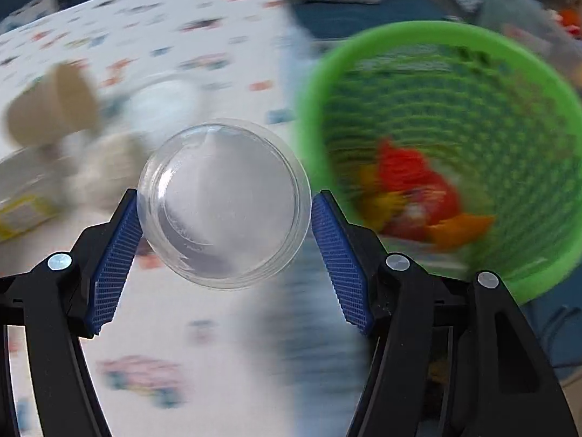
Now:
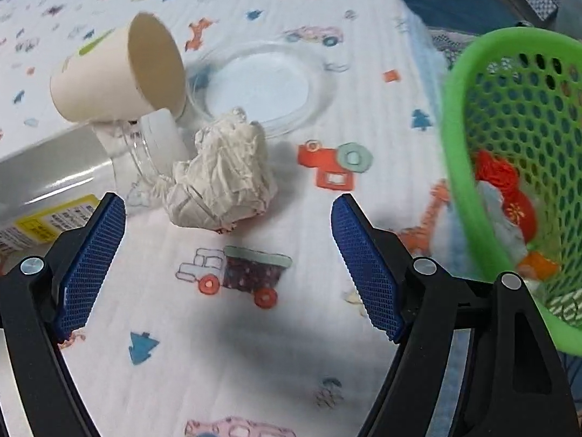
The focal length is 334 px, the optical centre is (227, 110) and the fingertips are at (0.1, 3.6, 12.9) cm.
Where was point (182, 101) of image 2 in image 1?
[96, 126]
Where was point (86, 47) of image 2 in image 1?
[27, 91]
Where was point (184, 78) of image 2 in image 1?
[97, 109]
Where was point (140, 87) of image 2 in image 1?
[66, 119]
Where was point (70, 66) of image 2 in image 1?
[17, 107]
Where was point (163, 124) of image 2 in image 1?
[78, 142]
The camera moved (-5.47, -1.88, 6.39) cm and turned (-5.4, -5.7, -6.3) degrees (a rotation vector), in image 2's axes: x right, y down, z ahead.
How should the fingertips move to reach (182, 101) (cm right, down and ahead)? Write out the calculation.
Match in image 1: (96, 126)
Lens distortion: too large to triangulate
Depth by eye: about 23.1 cm
Right of the camera = (x - centre x) * depth / focal length = (182 - 227) * 23.1 / 334 = -3.1 cm
Down from the camera = (y - centre y) * depth / focal length = (101 - 110) * 23.1 / 334 = -0.6 cm
From the fingertips = (right, down, depth) - fingertips = (-3.1, -0.6, 23.1) - (0.1, 3.6, 12.9) = (-3.2, -4.2, 10.2) cm
Between the fingers? no
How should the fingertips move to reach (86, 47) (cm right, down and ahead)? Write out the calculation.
Match in image 1: (27, 91)
Lens distortion: too large to triangulate
Depth by eye: about 21.3 cm
Right of the camera: about -9.8 cm
Down from the camera: about -4.4 cm
From the fingertips = (right, down, depth) - fingertips = (-9.8, -4.4, 21.3) - (0.1, 3.6, 12.9) = (-9.9, -8.0, 8.4) cm
Between the fingers? no
